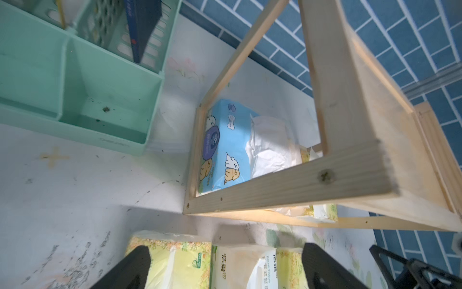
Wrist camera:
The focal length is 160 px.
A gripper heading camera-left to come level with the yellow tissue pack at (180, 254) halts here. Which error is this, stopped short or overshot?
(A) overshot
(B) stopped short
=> B
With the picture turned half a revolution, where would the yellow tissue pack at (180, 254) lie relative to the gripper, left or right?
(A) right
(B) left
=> A
